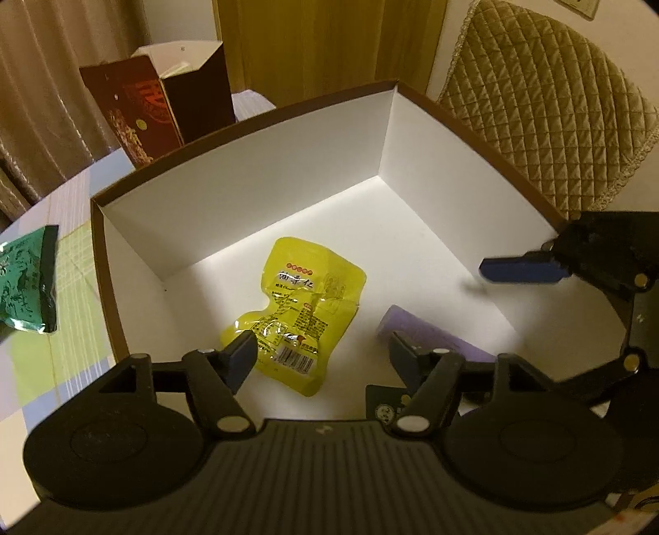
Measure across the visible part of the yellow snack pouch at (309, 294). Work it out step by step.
Real size ≈ 10.6 cm
Endpoints: (263, 373), (334, 252)
Size in pixels = √((334 − 263)² + (373 − 252)²) = 140 px
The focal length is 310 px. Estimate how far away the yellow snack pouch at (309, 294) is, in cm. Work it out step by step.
Distance = focal length × real size / size in pixels = 310 × 10.6 / 140 = 23.5 cm
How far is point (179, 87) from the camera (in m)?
0.180
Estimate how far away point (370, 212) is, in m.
0.289
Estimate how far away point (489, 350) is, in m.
0.225
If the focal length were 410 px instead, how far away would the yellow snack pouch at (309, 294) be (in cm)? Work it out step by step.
Distance = focal length × real size / size in pixels = 410 × 10.6 / 140 = 31.0 cm
